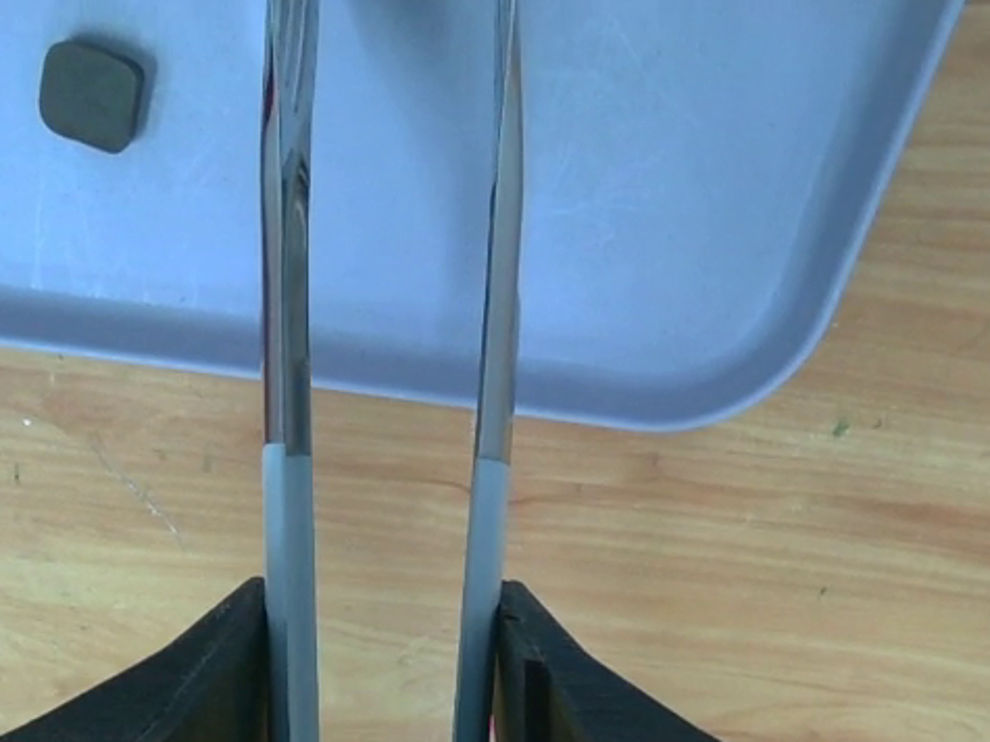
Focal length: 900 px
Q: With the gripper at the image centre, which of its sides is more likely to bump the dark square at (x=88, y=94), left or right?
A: Left
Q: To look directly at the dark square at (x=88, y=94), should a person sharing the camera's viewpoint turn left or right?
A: Left
